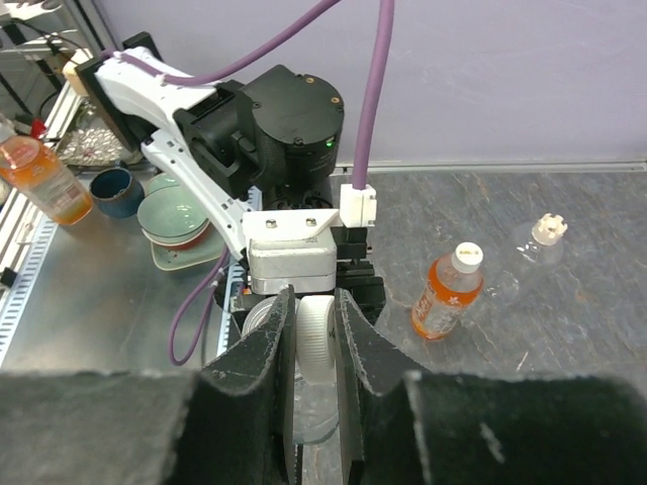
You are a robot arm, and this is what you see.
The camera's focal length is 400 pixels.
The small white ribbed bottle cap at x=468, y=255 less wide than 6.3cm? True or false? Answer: True.
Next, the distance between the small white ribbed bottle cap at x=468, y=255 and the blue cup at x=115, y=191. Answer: Around 63.8cm.
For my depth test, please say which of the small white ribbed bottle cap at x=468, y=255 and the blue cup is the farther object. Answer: The blue cup.
